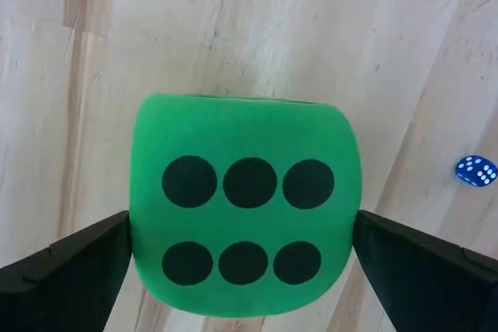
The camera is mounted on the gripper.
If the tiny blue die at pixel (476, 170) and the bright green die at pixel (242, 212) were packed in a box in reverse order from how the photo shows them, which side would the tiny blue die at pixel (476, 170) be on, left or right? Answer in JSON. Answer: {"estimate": "left"}
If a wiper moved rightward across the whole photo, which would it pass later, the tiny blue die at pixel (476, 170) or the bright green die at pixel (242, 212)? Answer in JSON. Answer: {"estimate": "the tiny blue die"}
